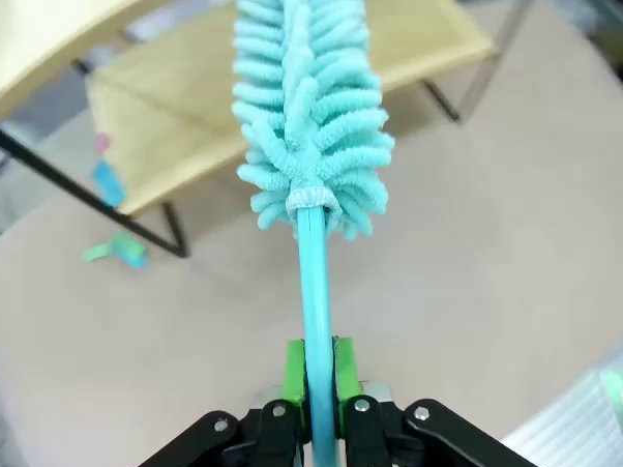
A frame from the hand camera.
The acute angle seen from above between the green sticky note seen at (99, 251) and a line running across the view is 13°.
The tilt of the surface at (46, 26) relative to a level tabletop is 1°.
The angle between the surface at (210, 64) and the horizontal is 1°.
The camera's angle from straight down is 15°.
